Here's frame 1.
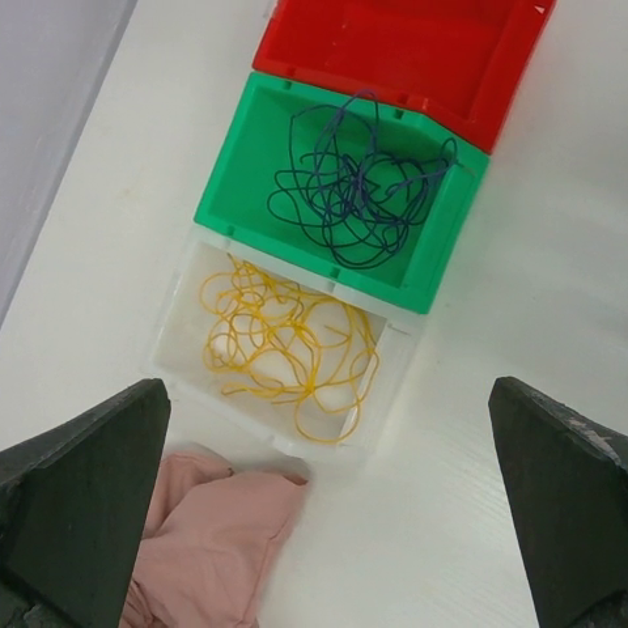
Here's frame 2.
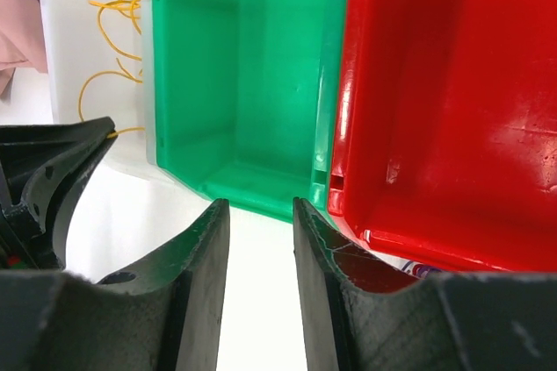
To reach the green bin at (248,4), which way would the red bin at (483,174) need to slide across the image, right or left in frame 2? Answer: Left.
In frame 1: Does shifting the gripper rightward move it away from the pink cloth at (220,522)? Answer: Yep.
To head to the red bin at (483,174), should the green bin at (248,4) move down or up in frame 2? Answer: Down.
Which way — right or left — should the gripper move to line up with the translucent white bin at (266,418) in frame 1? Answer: Left.
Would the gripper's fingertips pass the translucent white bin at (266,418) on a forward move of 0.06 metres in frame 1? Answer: Nope.
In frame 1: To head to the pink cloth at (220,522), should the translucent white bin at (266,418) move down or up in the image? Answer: Down.
